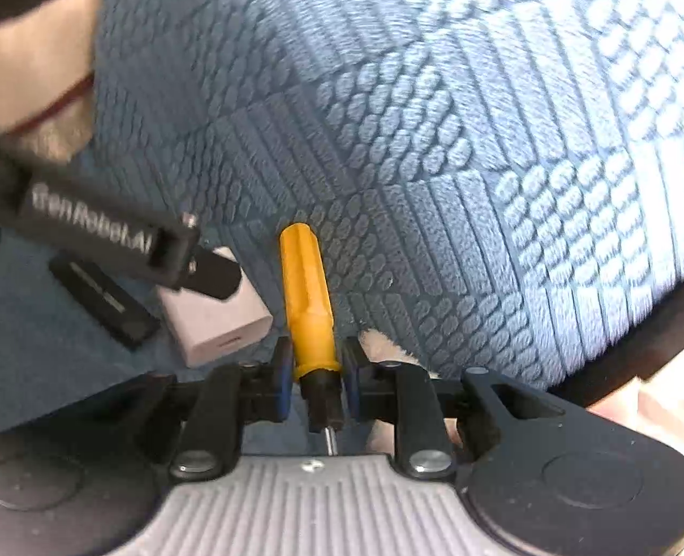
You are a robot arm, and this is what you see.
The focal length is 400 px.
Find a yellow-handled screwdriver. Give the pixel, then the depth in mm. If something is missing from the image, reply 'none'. (307, 295), 144 mm
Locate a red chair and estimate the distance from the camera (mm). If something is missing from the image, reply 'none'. none
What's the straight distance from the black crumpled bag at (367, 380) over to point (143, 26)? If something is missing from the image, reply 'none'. none
